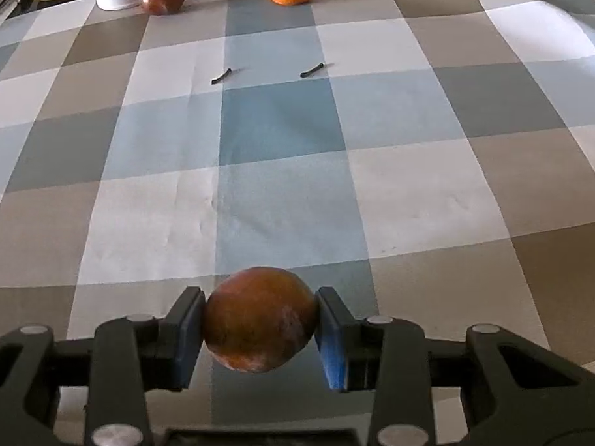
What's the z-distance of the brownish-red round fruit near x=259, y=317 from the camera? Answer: approx. 12.1 cm
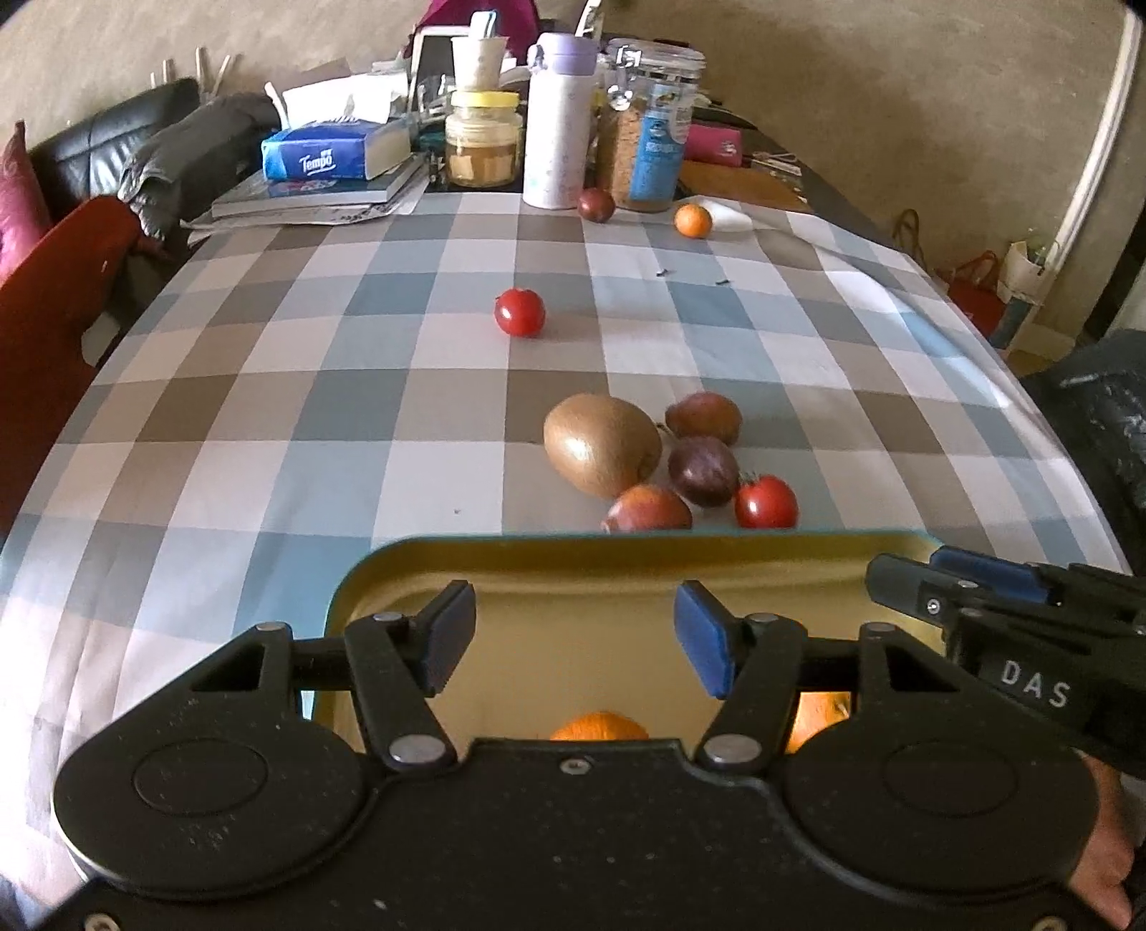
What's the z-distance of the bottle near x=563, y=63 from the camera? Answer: approx. 40.5 cm
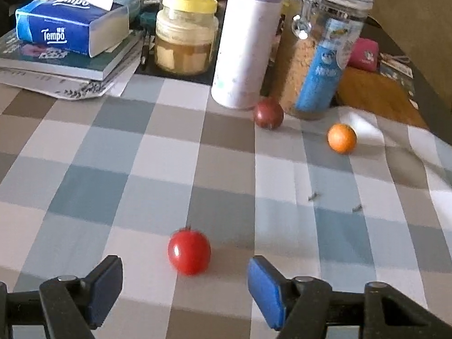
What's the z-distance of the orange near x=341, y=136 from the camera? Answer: approx. 39.3 cm
